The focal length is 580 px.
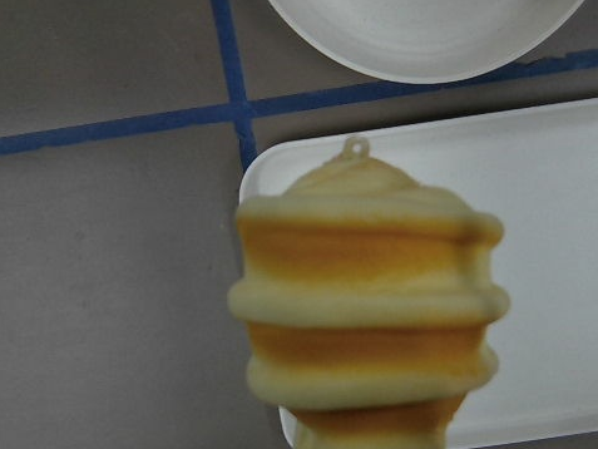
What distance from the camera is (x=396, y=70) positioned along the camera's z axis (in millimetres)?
314

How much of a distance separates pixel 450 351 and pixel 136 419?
0.329m

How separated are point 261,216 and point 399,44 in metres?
0.231

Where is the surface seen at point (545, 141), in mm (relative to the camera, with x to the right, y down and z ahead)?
(146, -49, 342)

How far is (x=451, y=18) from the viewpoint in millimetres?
322

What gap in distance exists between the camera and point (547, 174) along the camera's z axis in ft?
1.138

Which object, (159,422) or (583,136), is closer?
(583,136)

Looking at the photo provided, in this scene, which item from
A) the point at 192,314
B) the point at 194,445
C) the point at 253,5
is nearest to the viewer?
the point at 253,5

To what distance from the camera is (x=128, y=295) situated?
37.4 cm

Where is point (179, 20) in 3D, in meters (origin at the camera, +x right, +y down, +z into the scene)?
(-0.065, -0.112, 0.329)

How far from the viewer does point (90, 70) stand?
1.106ft

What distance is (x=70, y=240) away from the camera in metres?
0.364

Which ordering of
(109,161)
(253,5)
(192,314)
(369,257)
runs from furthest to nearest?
1. (192,314)
2. (109,161)
3. (253,5)
4. (369,257)

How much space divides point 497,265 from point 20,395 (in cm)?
32.6

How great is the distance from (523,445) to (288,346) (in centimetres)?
34.6

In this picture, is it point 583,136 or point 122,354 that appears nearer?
point 583,136

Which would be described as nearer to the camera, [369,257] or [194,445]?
[369,257]

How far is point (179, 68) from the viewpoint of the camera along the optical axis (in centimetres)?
33.6

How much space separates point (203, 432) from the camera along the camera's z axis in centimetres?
40.1

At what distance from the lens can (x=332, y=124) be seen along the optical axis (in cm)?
34.3

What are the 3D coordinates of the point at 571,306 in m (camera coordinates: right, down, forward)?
(0.176, 0.053, 0.369)

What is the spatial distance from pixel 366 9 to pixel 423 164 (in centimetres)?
9.3

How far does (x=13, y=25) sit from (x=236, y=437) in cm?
29.0
